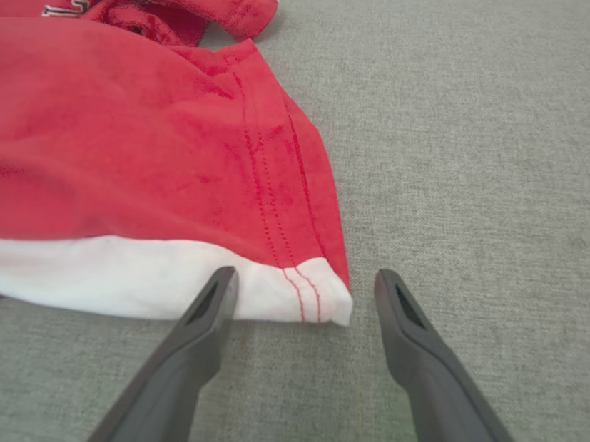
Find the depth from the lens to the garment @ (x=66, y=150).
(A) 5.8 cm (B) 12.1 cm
B
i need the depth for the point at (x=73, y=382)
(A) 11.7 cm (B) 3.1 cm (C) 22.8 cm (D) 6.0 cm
A
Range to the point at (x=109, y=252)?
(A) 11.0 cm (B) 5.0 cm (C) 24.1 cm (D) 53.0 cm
A
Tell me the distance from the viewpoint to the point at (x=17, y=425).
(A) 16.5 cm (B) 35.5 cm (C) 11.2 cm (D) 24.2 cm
C
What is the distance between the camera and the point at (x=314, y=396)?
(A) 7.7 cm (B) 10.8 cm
B
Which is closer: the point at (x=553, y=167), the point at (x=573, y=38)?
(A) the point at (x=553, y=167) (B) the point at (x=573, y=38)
A
